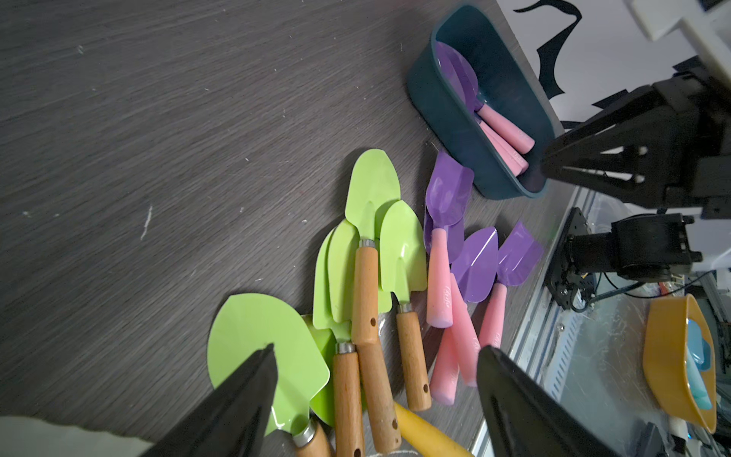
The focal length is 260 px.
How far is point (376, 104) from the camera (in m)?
0.307
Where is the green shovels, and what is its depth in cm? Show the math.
Location: (372, 189)
Endpoints: (352, 336), (381, 149)
Span in the image = sqrt((381 - 352)^2 + (336 - 149)^2) = 189 px
Actual span ≈ 18.6 cm
Depth = focal length * actual span / span in the image = 260 * 18.6 / 189 = 25.6 cm
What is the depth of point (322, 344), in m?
0.217
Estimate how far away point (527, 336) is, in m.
0.374
